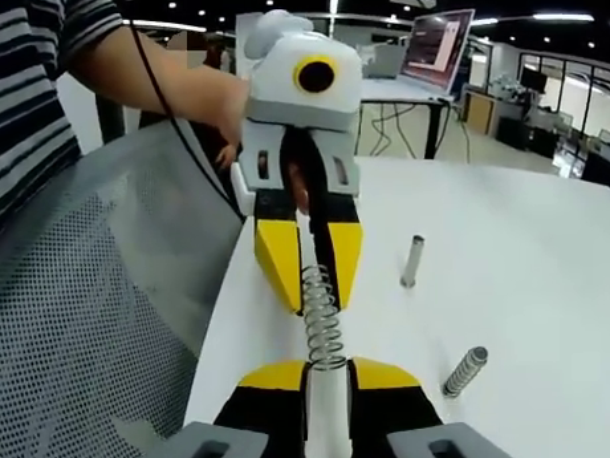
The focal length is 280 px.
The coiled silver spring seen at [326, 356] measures 17 mm across.
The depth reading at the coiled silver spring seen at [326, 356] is 126 mm.
